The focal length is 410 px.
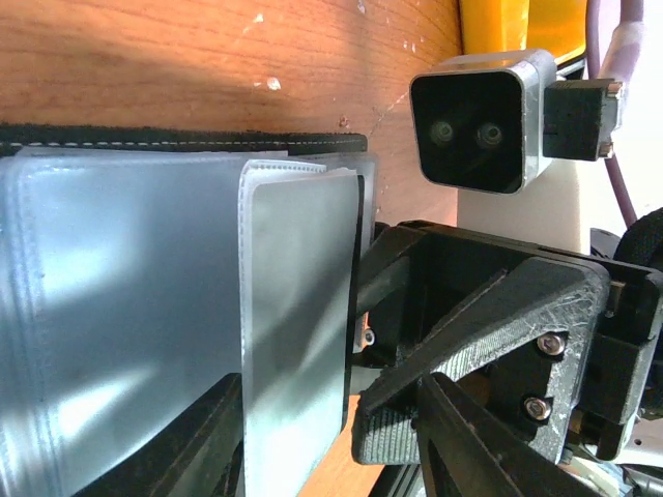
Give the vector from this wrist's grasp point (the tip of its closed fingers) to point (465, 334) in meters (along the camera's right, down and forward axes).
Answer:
(0.032, -0.014, 0.004)

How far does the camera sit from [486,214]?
162 millimetres

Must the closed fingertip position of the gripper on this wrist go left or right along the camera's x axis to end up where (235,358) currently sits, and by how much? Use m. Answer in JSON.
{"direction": "left", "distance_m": 0.029}

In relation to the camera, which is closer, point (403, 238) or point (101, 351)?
point (101, 351)

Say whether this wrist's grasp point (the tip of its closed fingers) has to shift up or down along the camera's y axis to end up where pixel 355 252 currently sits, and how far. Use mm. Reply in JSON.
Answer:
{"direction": "up", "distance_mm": 34}

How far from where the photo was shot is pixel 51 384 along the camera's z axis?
7.7 cm

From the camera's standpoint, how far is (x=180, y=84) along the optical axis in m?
0.097

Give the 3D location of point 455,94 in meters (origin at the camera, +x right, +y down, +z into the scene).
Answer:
(0.042, -0.051, 0.133)

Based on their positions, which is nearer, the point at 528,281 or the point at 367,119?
the point at 528,281

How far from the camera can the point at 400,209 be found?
0.785 feet

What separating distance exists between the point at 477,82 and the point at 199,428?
0.121 metres

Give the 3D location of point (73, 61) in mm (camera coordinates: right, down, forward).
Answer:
(-48, -36, 76)

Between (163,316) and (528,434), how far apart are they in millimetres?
104

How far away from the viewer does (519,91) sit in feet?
0.386

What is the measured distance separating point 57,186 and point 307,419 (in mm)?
92

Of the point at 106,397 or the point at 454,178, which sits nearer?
the point at 106,397

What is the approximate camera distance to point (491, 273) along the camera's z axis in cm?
14.1

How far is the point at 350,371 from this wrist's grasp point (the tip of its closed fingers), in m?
0.049

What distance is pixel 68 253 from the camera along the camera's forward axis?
78mm

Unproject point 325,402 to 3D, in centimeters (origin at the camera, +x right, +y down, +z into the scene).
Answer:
(-0.1, 5.0, 13.2)

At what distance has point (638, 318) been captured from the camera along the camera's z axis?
119 millimetres

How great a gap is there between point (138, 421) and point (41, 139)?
6.6 cm

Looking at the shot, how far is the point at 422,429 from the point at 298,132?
0.101 metres

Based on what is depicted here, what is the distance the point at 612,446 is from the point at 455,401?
0.092 metres

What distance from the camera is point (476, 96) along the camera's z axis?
12.8 centimetres

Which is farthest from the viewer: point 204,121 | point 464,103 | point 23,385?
point 464,103

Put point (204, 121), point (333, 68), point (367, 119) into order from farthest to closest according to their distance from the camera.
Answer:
1. point (367, 119)
2. point (333, 68)
3. point (204, 121)
